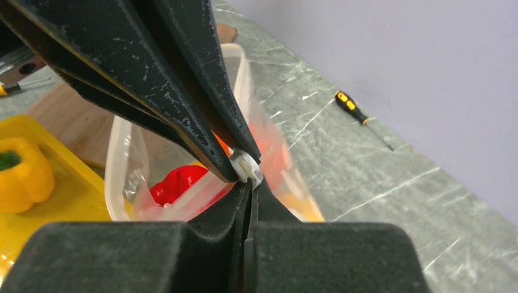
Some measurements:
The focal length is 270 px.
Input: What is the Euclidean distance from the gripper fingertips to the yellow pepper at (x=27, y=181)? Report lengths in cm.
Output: 30.1 cm.
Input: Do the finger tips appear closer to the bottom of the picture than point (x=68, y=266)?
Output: No.
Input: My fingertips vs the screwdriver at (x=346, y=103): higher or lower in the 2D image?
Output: Lower.
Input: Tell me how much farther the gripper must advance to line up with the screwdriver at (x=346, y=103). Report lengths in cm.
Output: 32.7 cm.
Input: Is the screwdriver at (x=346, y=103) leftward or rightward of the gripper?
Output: Right.
